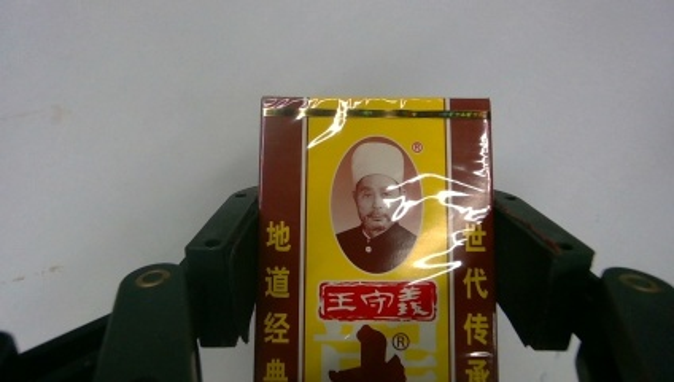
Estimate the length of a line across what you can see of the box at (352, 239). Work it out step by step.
True size ≈ 5.1 cm
Edge pixels: (261, 239), (491, 239)
Apparent size = 491 - 261 = 230 px
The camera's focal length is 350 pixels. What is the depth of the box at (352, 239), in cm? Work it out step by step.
Distance from the camera = focal length · true size / apparent size = 350 · 5.1 / 230 = 7.8 cm
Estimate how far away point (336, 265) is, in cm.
7.4
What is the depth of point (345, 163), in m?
0.077
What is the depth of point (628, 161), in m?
0.140
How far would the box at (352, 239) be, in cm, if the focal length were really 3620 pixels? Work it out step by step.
Distance from the camera = focal length · true size / apparent size = 3620 · 5.1 / 230 = 80.3 cm
